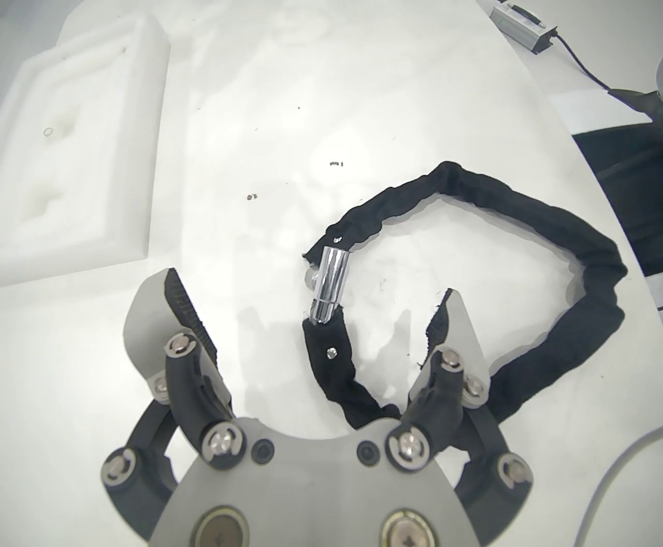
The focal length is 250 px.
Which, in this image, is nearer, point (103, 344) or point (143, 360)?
point (143, 360)

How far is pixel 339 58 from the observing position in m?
0.25

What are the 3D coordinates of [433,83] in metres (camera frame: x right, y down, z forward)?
(0.113, -0.190, 0.229)

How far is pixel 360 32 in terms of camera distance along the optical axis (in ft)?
0.85

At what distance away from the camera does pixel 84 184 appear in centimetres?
20.6

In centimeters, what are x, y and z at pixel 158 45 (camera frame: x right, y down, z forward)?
(-19.0, -27.9, 27.2)

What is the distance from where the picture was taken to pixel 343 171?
0.22m

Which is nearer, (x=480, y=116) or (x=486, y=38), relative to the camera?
(x=480, y=116)

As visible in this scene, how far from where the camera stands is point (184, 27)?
0.990 feet

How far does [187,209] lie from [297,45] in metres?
0.22

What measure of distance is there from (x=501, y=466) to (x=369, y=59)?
334 mm

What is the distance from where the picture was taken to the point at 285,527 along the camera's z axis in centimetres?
4.6

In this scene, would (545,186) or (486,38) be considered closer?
(545,186)

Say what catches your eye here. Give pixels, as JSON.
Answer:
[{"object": "lock", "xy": [330, 280]}]

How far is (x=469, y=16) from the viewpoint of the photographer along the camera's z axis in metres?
0.25

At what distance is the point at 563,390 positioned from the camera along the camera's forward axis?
153mm

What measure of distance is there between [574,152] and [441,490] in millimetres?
287

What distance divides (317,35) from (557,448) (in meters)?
0.43
